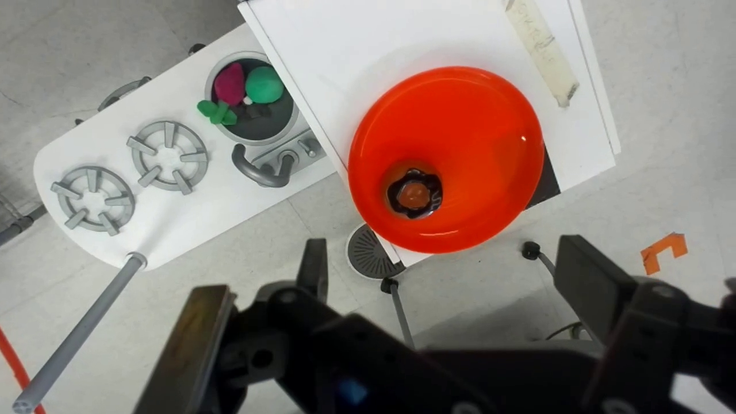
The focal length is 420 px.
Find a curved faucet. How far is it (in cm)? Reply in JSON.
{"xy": [261, 173], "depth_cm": 64.1}
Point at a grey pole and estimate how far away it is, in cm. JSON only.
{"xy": [87, 328], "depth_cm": 65.7}
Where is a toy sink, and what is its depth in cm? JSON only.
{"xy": [282, 123], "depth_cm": 78.2}
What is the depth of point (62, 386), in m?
1.530
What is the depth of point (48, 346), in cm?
145.8
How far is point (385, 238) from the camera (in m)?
0.421
